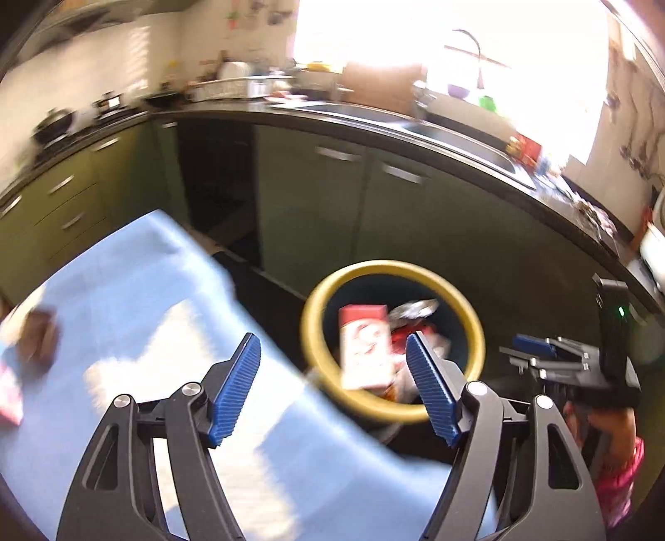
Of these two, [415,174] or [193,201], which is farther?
[193,201]

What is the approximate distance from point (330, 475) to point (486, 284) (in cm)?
61.0

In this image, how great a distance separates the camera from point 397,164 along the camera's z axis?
54.0cm

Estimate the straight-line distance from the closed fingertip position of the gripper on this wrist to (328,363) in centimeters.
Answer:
14.2

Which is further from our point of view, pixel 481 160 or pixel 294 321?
pixel 294 321

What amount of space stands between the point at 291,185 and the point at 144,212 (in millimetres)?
1091

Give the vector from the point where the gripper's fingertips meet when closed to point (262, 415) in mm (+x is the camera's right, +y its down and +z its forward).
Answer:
(-51, 73, 39)

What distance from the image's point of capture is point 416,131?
0.713 metres

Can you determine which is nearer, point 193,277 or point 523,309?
point 193,277

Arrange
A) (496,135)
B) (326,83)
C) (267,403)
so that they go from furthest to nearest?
(326,83)
(496,135)
(267,403)

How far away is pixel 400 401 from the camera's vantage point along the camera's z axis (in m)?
0.294

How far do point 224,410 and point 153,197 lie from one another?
1613mm

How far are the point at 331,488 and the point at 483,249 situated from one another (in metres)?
0.585

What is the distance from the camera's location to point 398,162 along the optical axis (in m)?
0.535

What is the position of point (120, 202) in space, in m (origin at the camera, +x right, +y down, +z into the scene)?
(-1.160, -0.401, 1.025)

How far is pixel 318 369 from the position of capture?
0.840ft

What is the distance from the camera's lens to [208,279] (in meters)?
0.268

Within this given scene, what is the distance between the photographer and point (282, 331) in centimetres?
98.1

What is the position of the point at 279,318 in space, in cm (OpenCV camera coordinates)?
(-20.1, 18.0, 102.1)

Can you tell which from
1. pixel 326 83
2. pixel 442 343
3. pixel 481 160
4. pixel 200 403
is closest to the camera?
pixel 200 403

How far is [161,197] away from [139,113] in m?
0.559

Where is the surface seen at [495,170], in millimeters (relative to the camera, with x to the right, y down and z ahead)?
(377, -235, 457)

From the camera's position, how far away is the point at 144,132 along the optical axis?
950 millimetres

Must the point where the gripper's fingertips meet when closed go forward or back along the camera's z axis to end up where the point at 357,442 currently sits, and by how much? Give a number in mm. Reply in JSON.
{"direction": "forward", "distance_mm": 32}

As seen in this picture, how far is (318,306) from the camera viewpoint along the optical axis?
31.3 centimetres

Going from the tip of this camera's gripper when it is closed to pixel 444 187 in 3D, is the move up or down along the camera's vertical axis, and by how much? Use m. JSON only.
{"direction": "up", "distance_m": 0.229}

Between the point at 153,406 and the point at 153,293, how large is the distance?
0.219 m
